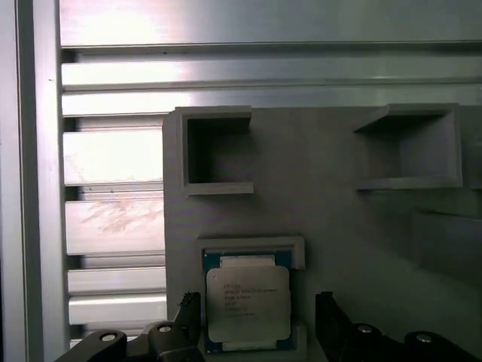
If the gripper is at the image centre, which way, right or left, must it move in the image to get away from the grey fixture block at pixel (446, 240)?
left
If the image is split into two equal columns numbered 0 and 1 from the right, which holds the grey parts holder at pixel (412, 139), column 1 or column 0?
column 0
